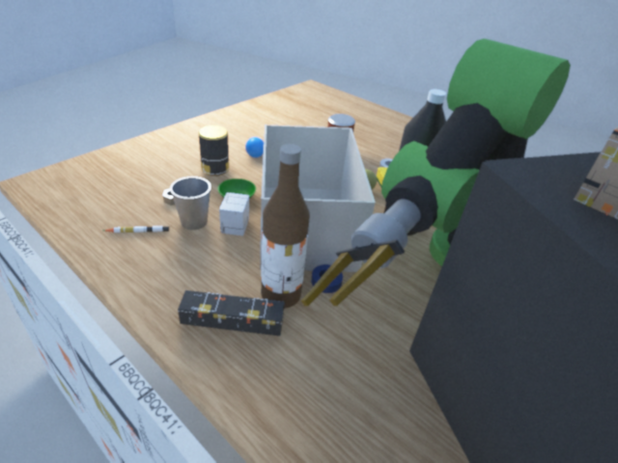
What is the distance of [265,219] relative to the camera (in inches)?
26.16

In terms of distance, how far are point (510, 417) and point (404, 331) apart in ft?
0.866

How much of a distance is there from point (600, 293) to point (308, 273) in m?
0.531

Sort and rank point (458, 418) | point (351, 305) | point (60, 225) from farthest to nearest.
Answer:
1. point (60, 225)
2. point (351, 305)
3. point (458, 418)

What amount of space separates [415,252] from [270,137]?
0.416 m

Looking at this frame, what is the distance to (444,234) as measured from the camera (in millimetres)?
924

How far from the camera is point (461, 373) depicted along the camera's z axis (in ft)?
1.917

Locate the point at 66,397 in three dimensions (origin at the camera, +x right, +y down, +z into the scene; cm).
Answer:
(-77.7, 53.2, 131.6)

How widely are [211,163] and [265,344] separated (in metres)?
0.542

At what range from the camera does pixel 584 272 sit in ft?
1.272

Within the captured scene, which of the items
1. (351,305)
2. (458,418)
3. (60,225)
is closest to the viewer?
(458,418)

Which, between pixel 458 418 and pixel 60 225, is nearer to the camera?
pixel 458 418

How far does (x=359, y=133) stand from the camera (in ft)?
4.467

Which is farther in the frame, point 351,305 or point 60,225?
point 60,225

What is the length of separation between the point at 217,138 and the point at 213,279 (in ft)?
1.287

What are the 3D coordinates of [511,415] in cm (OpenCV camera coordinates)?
(22.9, 20.9, 49.8)

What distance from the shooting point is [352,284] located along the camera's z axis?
0.530 metres

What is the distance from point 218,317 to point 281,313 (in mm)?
105

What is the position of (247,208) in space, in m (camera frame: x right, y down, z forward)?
(-0.136, -0.050, 0.927)

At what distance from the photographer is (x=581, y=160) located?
523mm

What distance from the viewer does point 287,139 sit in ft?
3.247

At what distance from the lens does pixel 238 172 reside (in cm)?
112.0
